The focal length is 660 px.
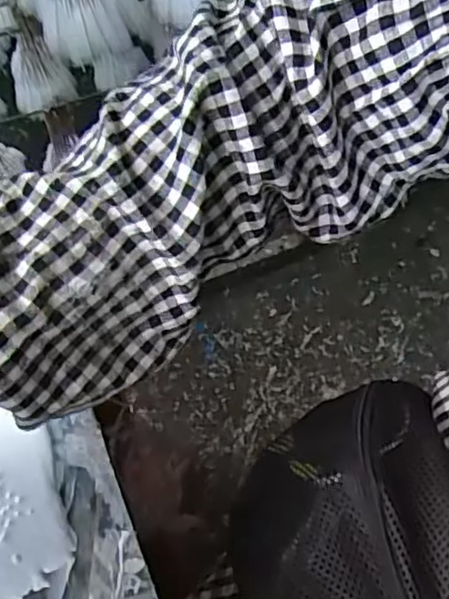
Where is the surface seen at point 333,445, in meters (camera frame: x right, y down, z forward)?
(0.068, 0.092, 0.411)

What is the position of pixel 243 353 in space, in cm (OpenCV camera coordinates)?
(3.3, 9.6, 115.8)

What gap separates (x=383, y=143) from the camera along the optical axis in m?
0.298

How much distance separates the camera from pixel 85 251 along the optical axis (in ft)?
0.891

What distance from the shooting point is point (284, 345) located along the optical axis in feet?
3.848

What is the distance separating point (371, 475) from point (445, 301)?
928 mm

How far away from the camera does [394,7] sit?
0.259 meters

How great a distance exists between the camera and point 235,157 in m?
0.292

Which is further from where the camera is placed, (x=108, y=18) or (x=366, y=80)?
(x=108, y=18)

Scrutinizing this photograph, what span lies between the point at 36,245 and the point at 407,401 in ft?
0.955

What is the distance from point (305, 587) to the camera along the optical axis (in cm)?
37.6

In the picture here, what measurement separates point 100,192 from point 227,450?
0.843 metres

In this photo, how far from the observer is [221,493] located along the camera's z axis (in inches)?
40.51

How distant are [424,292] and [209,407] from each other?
467mm

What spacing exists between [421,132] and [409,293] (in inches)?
39.40

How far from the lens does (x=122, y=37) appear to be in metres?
0.764

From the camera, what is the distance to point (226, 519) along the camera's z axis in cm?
100.5

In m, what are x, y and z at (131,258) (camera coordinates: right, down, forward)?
(-0.040, -0.017, 0.284)

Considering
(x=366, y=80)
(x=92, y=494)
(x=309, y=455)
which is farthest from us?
(x=309, y=455)

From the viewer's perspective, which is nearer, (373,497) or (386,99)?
(386,99)

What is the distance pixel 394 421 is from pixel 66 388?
22.6cm

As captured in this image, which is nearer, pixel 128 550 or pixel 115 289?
pixel 115 289

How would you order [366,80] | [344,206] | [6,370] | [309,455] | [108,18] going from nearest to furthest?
1. [6,370]
2. [366,80]
3. [344,206]
4. [309,455]
5. [108,18]
